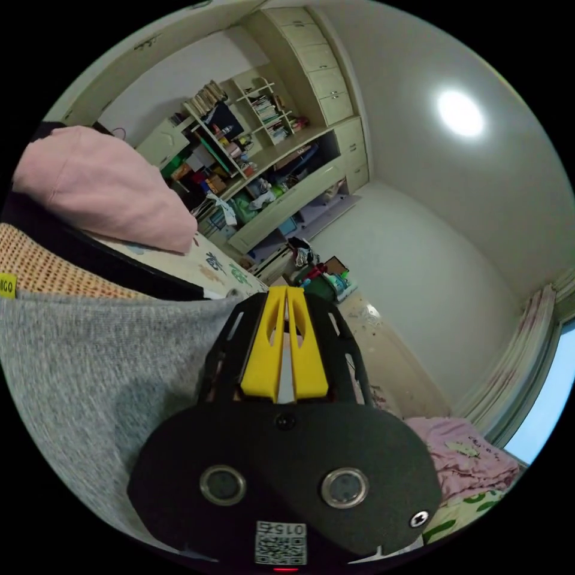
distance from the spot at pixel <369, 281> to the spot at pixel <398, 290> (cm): 56.9
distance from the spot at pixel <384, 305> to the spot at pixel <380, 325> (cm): 39.5
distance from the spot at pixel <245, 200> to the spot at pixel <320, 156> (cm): 189.7
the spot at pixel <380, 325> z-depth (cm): 267.1
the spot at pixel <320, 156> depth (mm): 2888
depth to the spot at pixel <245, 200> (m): 2.779
